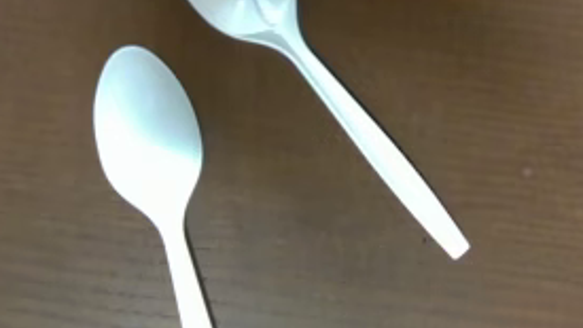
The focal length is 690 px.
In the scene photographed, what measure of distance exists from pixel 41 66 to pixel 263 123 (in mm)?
83

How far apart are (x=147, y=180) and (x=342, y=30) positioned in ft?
0.300

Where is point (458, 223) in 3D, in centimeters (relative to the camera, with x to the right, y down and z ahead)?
(6.4, 2.3, 26.1)

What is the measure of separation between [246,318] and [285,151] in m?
0.064

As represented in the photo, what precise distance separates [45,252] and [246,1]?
0.388 ft

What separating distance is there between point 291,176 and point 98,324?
0.294 feet

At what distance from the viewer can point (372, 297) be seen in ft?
0.849

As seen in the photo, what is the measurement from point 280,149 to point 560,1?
0.404 feet

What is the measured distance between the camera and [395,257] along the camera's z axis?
0.260 meters

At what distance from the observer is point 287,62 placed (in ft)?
0.851

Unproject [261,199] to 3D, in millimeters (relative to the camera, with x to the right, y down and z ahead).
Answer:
(-11, 14, 258)

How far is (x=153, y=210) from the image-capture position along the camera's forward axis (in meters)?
0.255

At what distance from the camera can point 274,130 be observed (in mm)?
259

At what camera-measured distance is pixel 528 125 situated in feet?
0.865

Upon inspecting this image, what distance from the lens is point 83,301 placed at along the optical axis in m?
0.254

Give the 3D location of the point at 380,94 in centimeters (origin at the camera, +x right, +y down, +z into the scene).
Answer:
(3.4, -2.6, 26.1)

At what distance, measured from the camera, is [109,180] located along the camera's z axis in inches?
10.03

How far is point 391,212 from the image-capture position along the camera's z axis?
260mm
